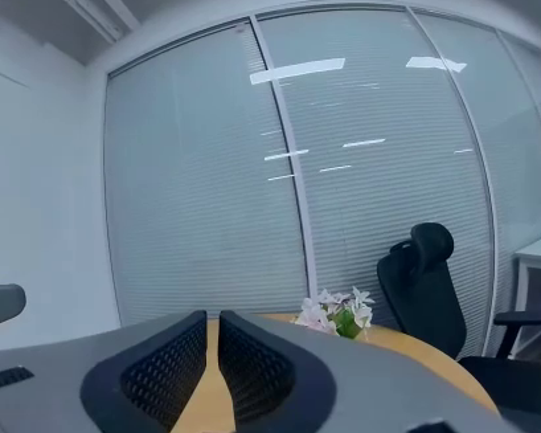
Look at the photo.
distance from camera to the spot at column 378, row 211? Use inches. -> Roughly 28.5 in.
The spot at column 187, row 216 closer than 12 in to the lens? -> No.
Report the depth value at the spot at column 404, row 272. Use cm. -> Roughly 54.9 cm.
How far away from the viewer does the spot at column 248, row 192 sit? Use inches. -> Roughly 28.9 in.
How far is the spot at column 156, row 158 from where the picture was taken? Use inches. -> Roughly 28.9 in.
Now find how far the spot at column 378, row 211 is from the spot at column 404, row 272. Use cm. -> Roughly 24.9 cm.
